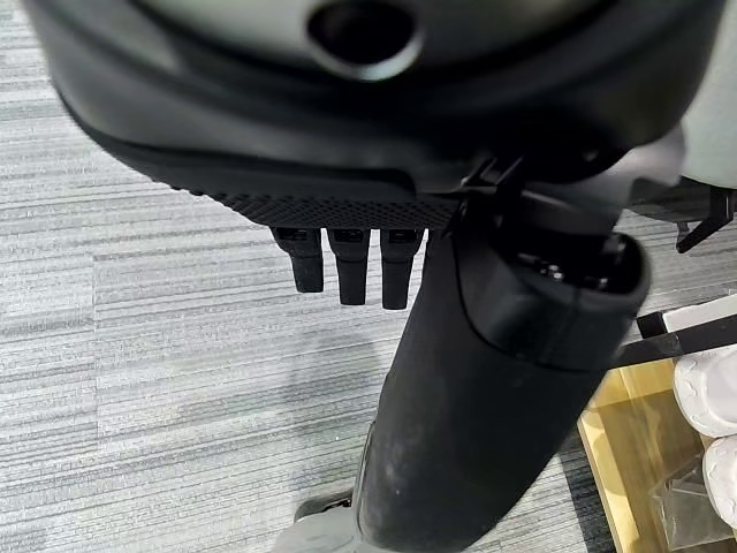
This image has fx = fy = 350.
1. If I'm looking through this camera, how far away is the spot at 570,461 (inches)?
~23.4in
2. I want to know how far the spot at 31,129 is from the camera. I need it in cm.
~61.1cm
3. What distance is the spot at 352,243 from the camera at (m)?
~0.142m
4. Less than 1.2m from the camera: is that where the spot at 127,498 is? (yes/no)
yes
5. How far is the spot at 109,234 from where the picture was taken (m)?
~0.578m
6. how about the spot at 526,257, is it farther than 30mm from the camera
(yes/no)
yes
